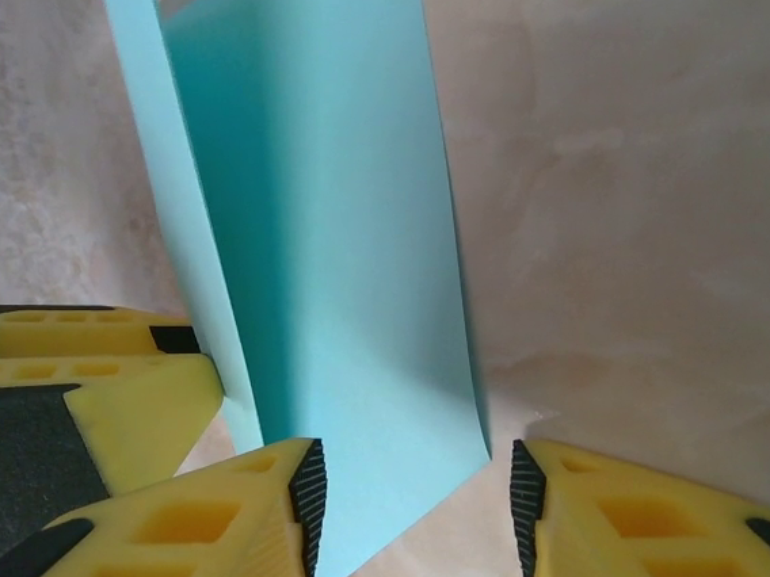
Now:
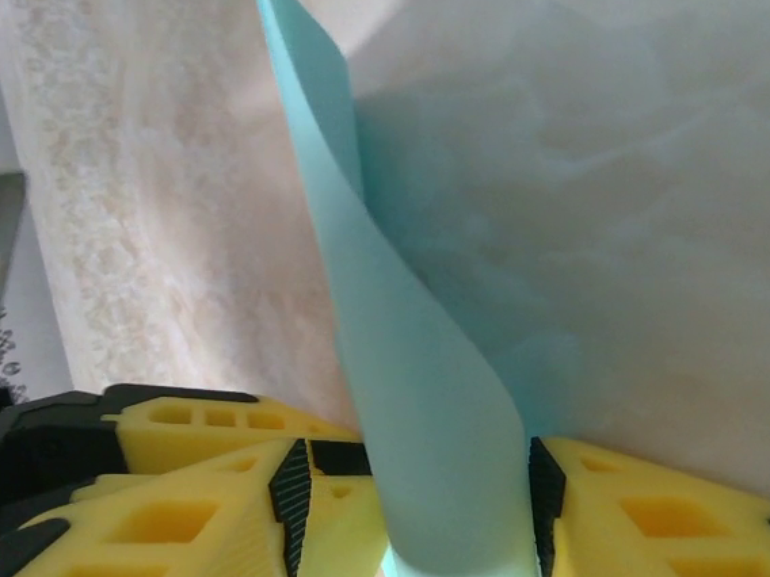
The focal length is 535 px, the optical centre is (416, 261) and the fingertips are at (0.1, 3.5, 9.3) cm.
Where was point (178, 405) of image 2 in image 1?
[34, 313]
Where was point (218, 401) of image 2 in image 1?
[75, 310]
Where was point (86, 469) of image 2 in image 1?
out of view
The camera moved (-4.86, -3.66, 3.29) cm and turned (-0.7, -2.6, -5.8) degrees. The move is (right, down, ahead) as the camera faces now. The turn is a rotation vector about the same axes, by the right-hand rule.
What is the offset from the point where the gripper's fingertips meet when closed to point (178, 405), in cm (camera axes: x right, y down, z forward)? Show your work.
In image 1: (34, 313)
Lens distortion: small
With the camera's turn undone = (34, 313) rotated by (0.7, 2.6, 5.8) degrees = (67, 268)
Shift in y = 268 − 405 = -137 px
Pixels from centre = 268 − 261 = 7 px
Depth = (focal length × move down − pixels from centre × move ahead) / shift = (535 × (-3.66) − 7 × 3.29) / (-137) = (-1958.1 − 23.03) / (-137) = -1981.13 / (-137) = 14.5 cm
Right of the camera = (x − centre x) × depth / focal length = (178 − 416) × 14.5 / 535 = -6.5 cm
Down from the camera = (y − centre y) × depth / focal length = (405 − 261) × 14.5 / 535 = 3.9 cm
From the fingertips = (right, down, depth) − fingertips = (-6.5, 3.9, 14.5) − (0.1, 3.5, 9.3) = (-6.6, 0.4, 5.2) cm
Between the fingers? no
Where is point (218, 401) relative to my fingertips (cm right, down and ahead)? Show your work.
In image 1: (75, 310)
Lens distortion: small
With the camera's turn undone = (75, 310) rotated by (0.7, 2.6, 5.8) degrees = (106, 270)
Shift in y = 270 − 401 = -131 px
Pixels from centre = 270 − 261 = 9 px
Depth = (focal length × move down − pixels from centre × move ahead) / shift = (535 × (-3.66) − 9 × 3.29) / (-131) = (-1958.1 − 29.61) / (-131) = -1987.71 / (-131) = 15.2 cm
Right of the camera = (x − centre x) × depth / focal length = (218 − 416) × 15.2 / 535 = -5.6 cm
Down from the camera = (y − centre y) × depth / focal length = (401 − 261) × 15.2 / 535 = 4.0 cm
From the fingertips = (right, down, depth) − fingertips = (-5.6, 4.0, 15.2) − (0.1, 3.5, 9.3) = (-5.7, 0.5, 5.9) cm
Between the fingers? no
